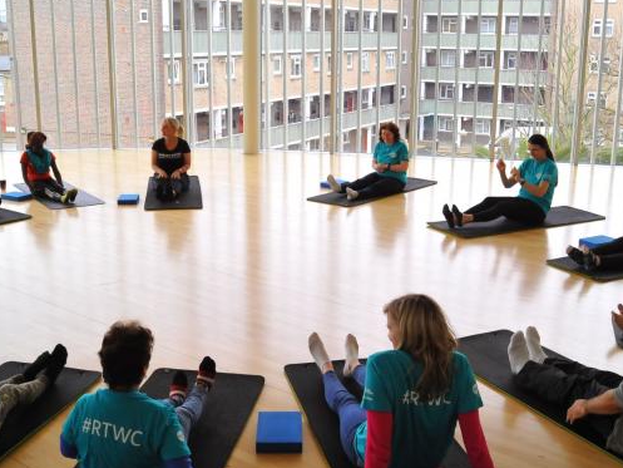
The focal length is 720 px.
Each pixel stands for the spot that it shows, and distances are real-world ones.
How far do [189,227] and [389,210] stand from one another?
192 cm

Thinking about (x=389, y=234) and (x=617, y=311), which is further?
(x=389, y=234)

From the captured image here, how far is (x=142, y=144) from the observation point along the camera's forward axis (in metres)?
10.8

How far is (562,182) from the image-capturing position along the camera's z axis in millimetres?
7992

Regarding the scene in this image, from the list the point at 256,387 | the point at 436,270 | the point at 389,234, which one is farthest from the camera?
the point at 389,234

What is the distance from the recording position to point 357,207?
22.9 feet

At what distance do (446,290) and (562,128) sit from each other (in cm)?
649

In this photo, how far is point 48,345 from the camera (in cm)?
381

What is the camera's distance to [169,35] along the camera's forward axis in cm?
1076

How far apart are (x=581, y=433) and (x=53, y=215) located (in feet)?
16.9

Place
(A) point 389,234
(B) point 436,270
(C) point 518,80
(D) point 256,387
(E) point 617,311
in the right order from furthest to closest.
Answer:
(C) point 518,80
(A) point 389,234
(B) point 436,270
(E) point 617,311
(D) point 256,387

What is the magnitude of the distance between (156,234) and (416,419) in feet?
13.4

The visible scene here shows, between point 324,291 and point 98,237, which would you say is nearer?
point 324,291

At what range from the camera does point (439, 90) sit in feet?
34.0

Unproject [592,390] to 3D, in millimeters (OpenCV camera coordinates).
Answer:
(1158, 646, 2975)

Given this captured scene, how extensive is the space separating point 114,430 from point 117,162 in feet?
24.6

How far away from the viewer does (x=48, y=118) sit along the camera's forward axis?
11.2 m

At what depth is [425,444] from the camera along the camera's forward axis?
2426mm

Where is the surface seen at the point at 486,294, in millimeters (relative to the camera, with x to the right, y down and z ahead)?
(1125, 387, 4634)

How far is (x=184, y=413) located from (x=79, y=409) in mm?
656

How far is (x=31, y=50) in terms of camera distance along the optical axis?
9777mm

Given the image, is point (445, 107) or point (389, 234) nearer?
point (389, 234)

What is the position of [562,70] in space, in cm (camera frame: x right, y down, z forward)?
(353, -229, 1023)
